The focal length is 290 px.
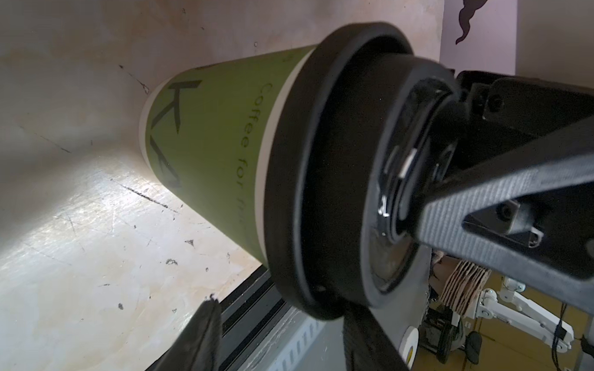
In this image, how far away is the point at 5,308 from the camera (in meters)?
0.114

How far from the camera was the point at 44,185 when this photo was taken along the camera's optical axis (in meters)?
0.113

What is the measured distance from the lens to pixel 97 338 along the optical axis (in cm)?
14.7

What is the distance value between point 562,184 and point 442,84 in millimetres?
45

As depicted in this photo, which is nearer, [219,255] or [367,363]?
[367,363]

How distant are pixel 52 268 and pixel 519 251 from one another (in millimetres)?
181

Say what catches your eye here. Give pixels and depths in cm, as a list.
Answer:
- black sip lid [326, 174]: 7.2 cm
- green paper cup [218, 147]: 8.9 cm

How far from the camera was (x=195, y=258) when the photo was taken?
18.5 centimetres

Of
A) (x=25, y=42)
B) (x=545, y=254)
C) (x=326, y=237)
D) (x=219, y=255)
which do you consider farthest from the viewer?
(x=219, y=255)

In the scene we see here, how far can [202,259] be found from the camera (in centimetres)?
19.0

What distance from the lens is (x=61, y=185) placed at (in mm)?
118

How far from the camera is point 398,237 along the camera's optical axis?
91mm

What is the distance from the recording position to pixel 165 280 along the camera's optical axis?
0.561ft

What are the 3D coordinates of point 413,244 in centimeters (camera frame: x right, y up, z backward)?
(4.1, -1.9, -10.8)

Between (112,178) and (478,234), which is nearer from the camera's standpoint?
(478,234)

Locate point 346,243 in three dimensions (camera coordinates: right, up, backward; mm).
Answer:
(11, -12, -72)

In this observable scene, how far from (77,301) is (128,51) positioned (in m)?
0.111

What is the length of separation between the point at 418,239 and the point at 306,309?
42mm
